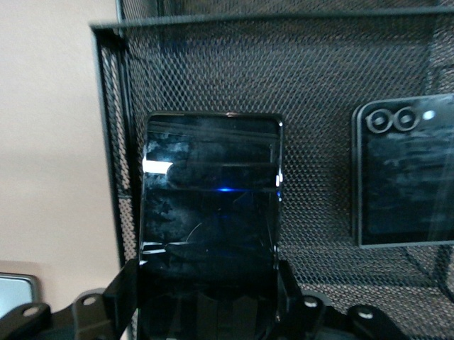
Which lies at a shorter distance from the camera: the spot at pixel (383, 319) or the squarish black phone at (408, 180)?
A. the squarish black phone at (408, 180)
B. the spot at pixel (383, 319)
B
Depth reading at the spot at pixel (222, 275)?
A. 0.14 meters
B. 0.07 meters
A
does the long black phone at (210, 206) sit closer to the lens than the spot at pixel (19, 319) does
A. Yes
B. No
B
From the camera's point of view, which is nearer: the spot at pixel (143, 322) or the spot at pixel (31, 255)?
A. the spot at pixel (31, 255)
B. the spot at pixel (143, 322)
B
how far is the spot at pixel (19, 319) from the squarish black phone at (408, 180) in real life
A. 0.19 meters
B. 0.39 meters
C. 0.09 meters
A
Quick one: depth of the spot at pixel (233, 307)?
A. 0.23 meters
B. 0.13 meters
B
